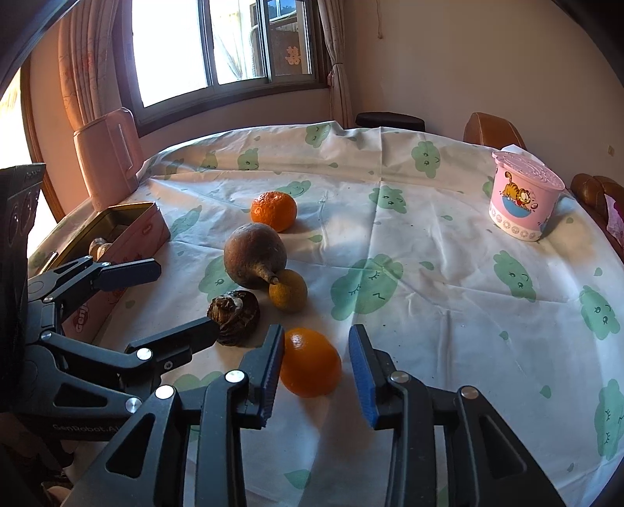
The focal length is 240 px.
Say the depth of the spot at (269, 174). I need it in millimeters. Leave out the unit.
342
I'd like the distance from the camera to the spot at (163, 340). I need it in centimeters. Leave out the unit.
9.2
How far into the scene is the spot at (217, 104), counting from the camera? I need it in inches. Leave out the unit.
43.9
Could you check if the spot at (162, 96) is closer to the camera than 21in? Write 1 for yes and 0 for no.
0
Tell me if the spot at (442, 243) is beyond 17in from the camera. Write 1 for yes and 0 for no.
0
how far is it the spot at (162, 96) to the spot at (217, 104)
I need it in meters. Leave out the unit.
0.361
